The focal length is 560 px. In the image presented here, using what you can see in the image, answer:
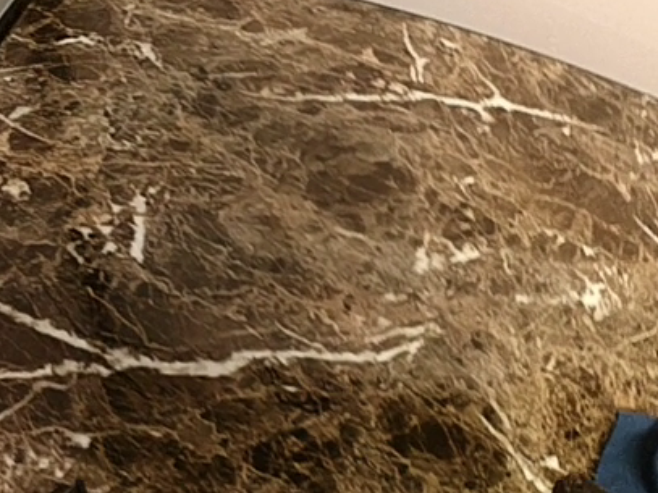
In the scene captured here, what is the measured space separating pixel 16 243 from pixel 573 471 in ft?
0.988

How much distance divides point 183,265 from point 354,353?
0.300 ft

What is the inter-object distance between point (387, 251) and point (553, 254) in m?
0.112

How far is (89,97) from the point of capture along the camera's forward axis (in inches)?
11.86

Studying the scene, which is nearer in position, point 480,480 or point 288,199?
point 480,480

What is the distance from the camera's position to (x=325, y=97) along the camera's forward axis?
0.347 m

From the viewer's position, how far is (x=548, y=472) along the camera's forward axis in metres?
0.248

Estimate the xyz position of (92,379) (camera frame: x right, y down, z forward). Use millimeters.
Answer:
(-101, 58, 220)

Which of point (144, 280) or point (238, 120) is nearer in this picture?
point (144, 280)

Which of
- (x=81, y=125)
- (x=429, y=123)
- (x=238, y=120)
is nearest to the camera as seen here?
(x=81, y=125)

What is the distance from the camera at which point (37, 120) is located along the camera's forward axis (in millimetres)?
283

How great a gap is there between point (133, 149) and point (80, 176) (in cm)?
3.4

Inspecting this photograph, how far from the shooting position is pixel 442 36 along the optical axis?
0.421m

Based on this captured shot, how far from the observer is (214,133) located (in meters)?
0.309

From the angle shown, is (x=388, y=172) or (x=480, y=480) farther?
(x=388, y=172)

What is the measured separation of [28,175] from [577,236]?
332 mm

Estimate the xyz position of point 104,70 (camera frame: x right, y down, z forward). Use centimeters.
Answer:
(-14.0, -11.0, 31.6)

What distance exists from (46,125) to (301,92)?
15.9 cm

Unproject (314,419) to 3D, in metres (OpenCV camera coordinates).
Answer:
(-0.006, 0.076, 0.236)

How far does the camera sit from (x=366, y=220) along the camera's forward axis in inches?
11.88

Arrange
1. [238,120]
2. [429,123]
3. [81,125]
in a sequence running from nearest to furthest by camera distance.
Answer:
[81,125] < [238,120] < [429,123]

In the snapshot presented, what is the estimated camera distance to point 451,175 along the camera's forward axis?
0.337m

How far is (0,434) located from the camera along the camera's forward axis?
19.5 cm
